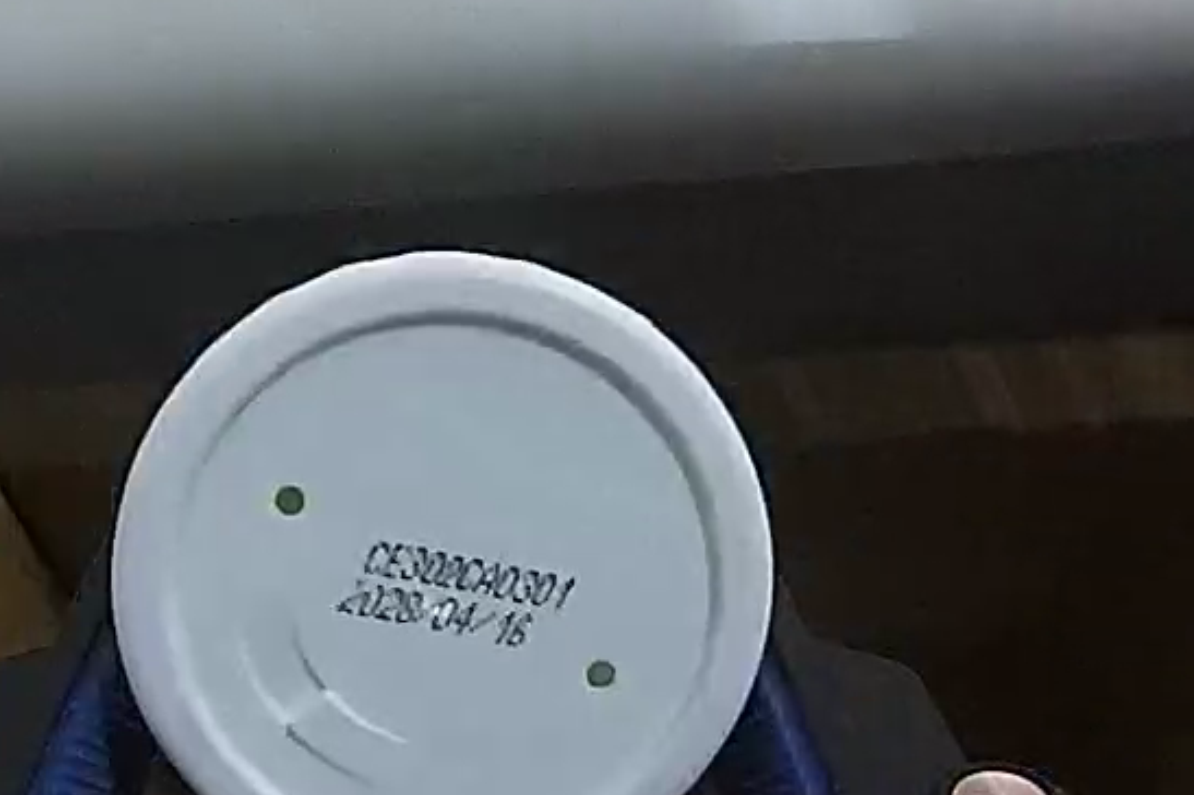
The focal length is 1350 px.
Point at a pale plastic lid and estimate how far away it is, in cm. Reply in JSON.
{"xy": [444, 568], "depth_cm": 9.4}
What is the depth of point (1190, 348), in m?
0.27
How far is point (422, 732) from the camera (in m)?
0.09
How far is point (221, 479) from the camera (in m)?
0.10
